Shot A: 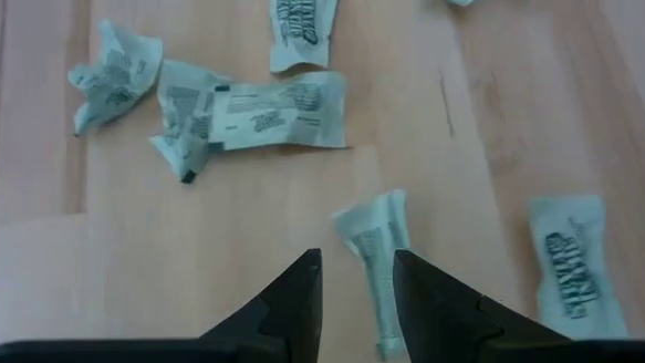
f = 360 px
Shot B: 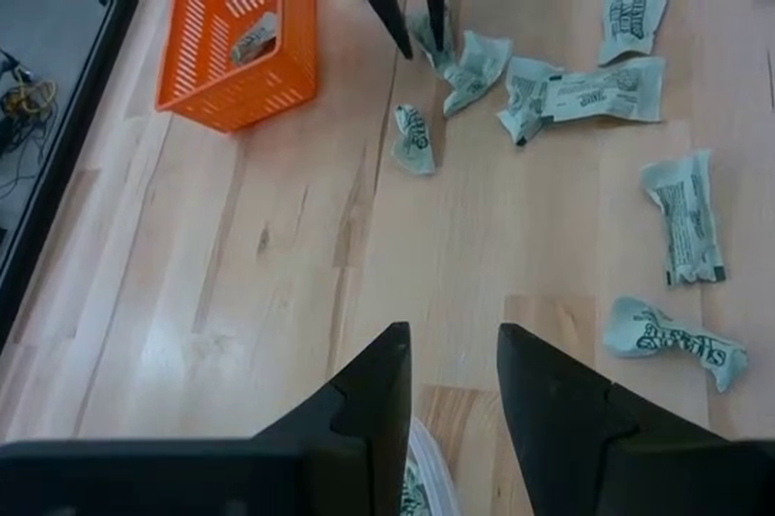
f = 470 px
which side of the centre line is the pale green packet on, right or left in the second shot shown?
right
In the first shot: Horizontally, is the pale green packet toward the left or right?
left
